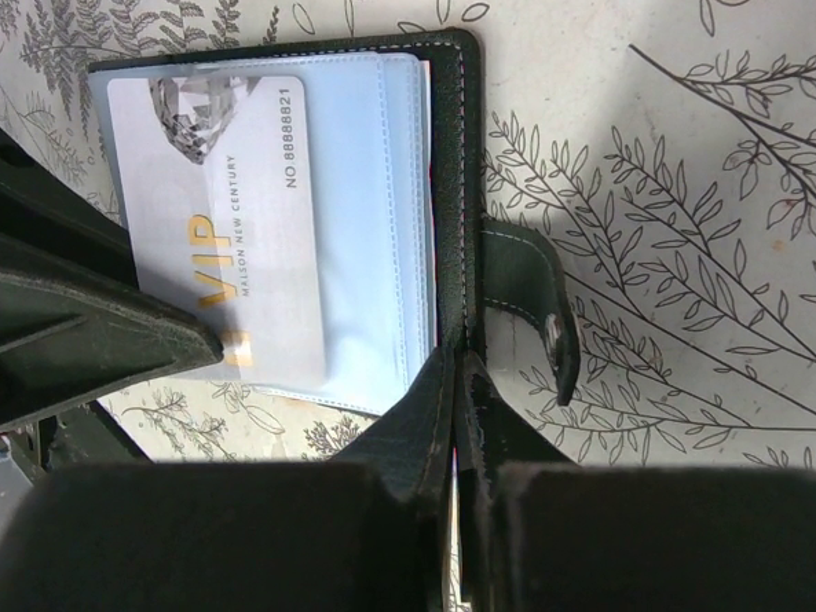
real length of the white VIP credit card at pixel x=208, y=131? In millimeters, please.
85 mm

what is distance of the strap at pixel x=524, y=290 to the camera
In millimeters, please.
138 mm

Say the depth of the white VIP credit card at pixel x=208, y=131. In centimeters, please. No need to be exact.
15 cm

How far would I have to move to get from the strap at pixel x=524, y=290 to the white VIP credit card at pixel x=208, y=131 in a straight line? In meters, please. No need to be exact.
0.09 m

